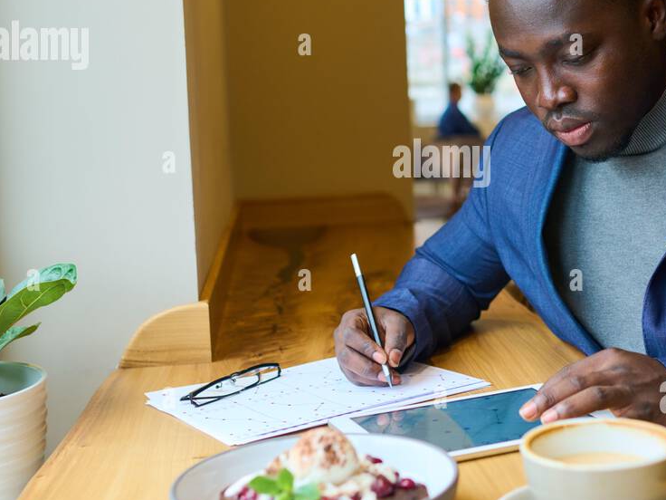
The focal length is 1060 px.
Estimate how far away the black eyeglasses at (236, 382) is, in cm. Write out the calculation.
Opposite edges: (182, 401), (280, 365)
Real size: about 14.3 cm
Size in the image = sqrt((280 - 182)^2 + (401 - 365)^2) = 104 px
Depth = focal length * real size / size in the image = 1060 * 14.3 / 104 = 145.8 cm
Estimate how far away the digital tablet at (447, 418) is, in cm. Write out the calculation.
Opposite edges: (329, 424), (538, 387)
Real size: about 24.6 cm
Size in the image = sqrt((538 - 329)^2 + (424 - 387)^2) = 212 px
Depth = focal length * real size / size in the image = 1060 * 24.6 / 212 = 123.0 cm
